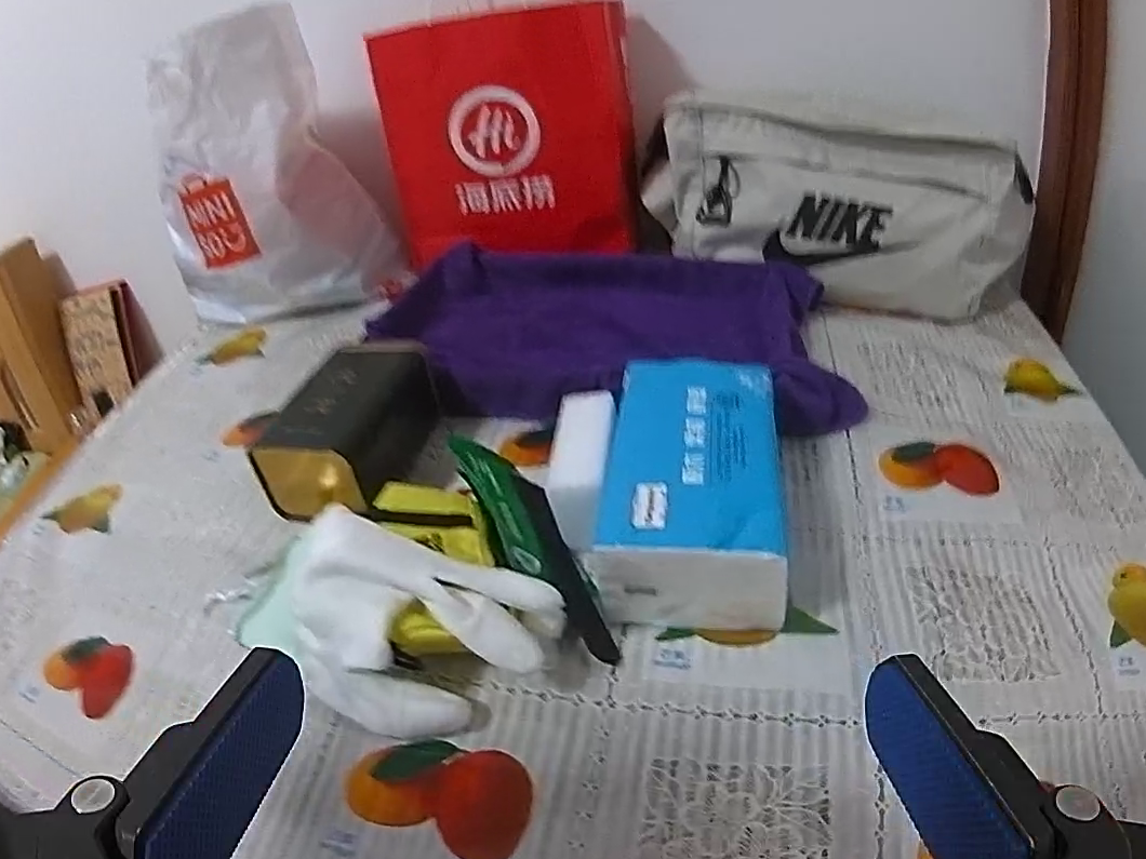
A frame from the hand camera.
> Can you tell whether the blue tissue pack seen at (x=688, y=522) is broader than 10 centimetres?
[A] No [B] Yes
[A]
> What's the range from the camera to the white Miniso plastic bag seen at (x=274, y=229)?
[A] 55.8 centimetres [B] 93.7 centimetres [C] 157.5 centimetres
[A]
> When you look at this picture and think about how far things are from the camera, which would you say is nearer, the purple towel seen at (x=514, y=332) or the blue tissue pack seen at (x=688, y=522)?
[A] the blue tissue pack [B] the purple towel
[A]
